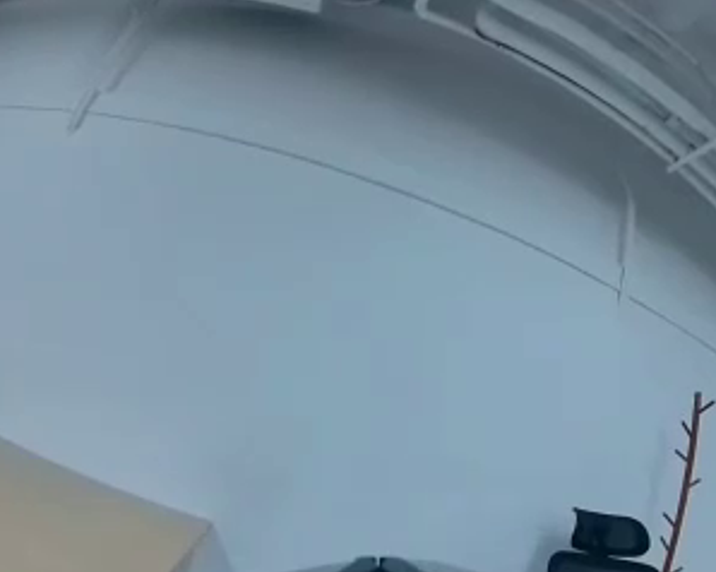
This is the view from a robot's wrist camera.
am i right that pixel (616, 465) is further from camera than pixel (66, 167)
no
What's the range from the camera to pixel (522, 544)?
1.03 metres
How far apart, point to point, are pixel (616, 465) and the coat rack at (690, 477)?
0.31 metres
